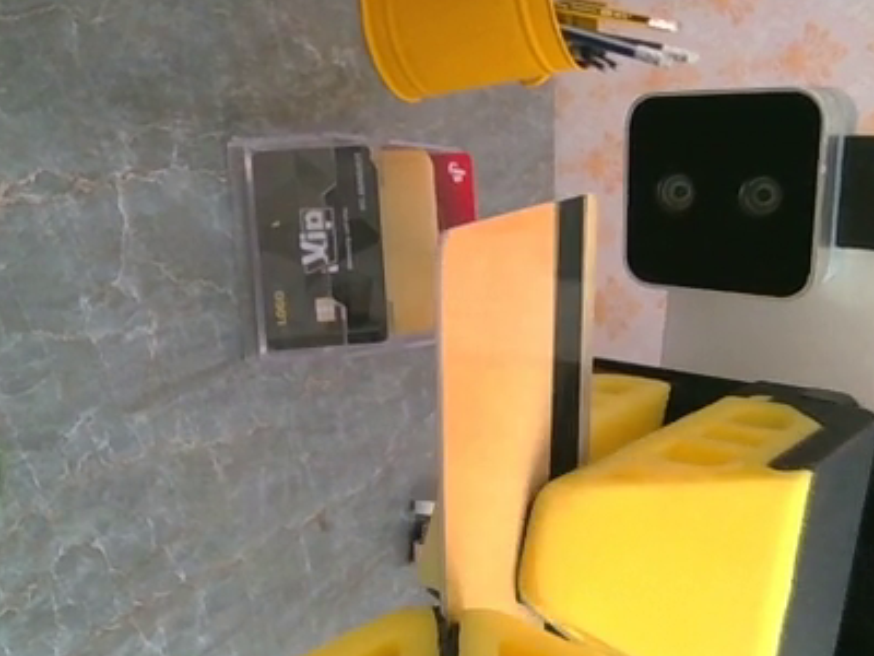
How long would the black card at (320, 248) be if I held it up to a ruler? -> 0.093 metres
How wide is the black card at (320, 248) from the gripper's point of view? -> 0.058 metres
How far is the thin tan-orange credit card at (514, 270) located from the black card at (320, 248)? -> 0.309 metres
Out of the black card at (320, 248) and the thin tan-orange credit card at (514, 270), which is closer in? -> The thin tan-orange credit card
